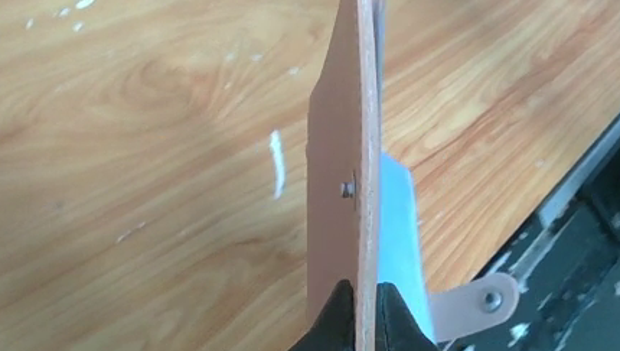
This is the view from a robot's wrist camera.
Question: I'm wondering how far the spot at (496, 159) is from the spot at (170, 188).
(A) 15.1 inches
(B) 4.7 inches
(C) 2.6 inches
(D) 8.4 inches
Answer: D

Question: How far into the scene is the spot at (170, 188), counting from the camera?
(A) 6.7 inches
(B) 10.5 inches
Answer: B

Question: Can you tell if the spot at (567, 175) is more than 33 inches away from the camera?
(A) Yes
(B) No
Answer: B

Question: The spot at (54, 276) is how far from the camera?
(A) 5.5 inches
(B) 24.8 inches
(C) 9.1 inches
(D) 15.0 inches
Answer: C

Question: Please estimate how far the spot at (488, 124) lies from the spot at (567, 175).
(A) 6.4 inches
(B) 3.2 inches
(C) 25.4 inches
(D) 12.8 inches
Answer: B

